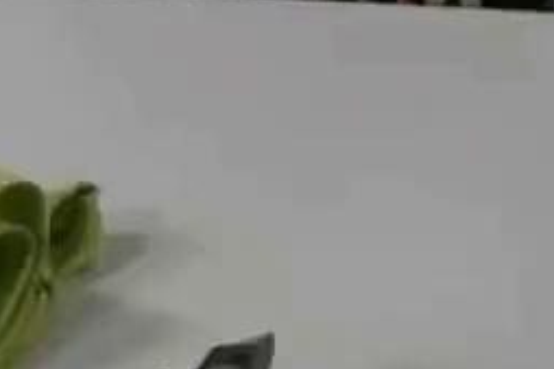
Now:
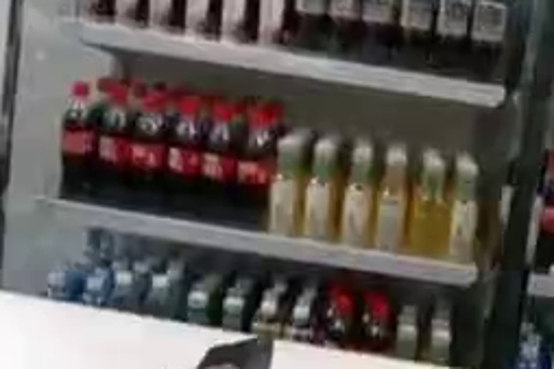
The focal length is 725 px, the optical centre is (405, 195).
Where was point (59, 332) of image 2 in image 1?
[79, 16]
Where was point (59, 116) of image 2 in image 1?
out of view
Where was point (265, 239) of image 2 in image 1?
out of view
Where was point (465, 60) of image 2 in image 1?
out of view
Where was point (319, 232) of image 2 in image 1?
out of view
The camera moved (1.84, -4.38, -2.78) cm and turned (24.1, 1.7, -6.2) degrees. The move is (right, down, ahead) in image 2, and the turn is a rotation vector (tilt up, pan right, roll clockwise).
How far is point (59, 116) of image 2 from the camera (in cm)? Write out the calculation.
In image 1: out of view, so can't triangulate
Estimated depth ~ 149.1 cm
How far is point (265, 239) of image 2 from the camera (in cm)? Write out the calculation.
In image 1: out of view, so can't triangulate
Estimated depth ~ 140.5 cm
